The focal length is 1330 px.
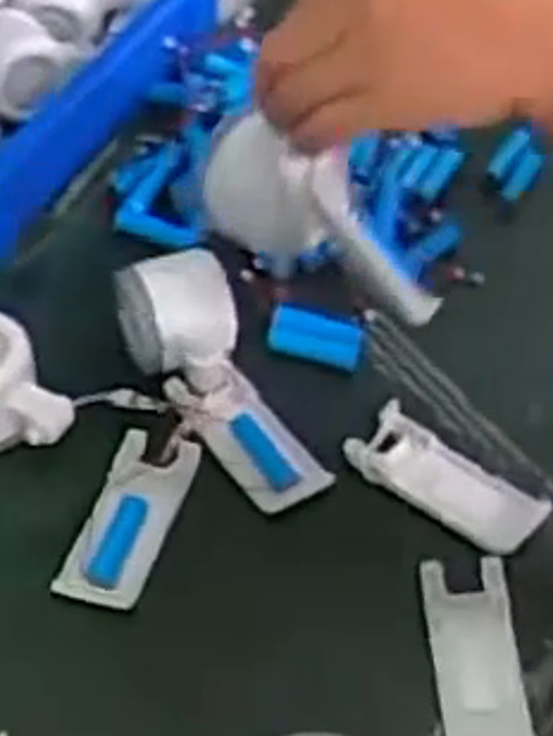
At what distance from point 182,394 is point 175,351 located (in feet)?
0.101

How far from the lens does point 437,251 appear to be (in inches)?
31.67

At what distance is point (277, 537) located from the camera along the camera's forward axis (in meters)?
0.668

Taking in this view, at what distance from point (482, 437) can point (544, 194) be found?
19.6cm

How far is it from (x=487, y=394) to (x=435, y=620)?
20.9 centimetres

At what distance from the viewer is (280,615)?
2.086 ft

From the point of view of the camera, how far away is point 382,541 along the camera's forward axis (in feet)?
2.170

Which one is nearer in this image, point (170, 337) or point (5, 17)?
point (170, 337)

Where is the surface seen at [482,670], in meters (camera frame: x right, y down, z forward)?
(0.096, 0.141, 0.609)

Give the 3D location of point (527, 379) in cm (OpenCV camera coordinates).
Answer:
(15.1, 0.8, 80.4)

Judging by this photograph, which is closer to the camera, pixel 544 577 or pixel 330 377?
pixel 544 577

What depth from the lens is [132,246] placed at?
81.5 cm

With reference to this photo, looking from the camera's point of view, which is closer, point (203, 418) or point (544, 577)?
point (544, 577)

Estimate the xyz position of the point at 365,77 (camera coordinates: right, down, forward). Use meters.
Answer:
(0.039, -0.122, 0.591)

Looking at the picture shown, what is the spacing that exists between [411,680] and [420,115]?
251mm

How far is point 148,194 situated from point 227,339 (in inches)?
6.40

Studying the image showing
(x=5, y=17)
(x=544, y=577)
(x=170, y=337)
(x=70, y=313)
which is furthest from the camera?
(x=5, y=17)

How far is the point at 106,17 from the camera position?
3.033 feet

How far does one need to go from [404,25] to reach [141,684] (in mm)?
314

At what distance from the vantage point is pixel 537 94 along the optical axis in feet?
1.932

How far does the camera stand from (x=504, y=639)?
0.619 m

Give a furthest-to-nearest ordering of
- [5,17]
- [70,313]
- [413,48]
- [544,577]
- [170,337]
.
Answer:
1. [5,17]
2. [70,313]
3. [170,337]
4. [544,577]
5. [413,48]

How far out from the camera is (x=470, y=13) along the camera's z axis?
0.585m
